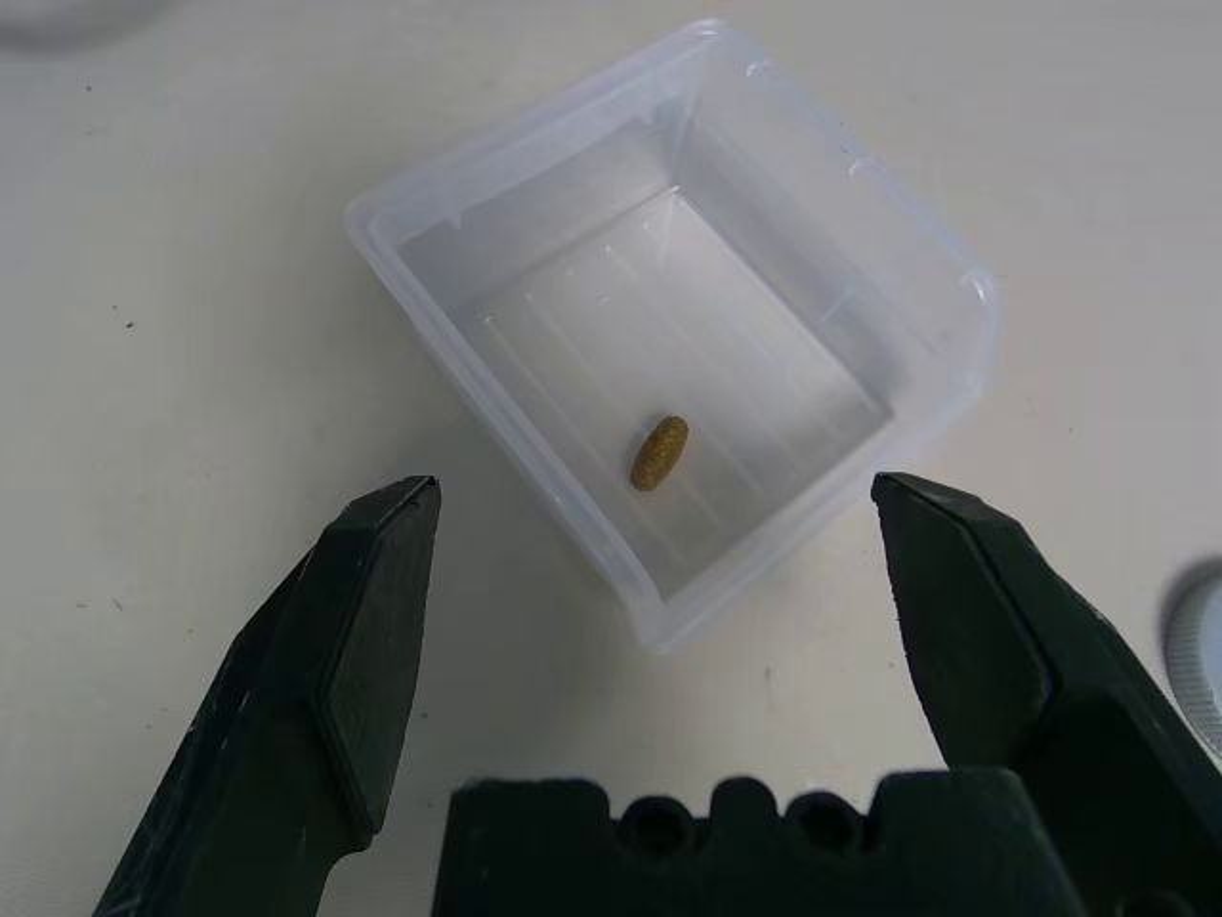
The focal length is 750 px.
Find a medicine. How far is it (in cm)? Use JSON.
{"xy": [661, 451], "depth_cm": 18.2}
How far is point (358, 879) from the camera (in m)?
0.151
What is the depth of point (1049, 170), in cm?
22.7
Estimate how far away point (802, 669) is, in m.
0.171
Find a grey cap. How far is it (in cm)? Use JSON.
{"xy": [1200, 640], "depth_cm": 16.8}
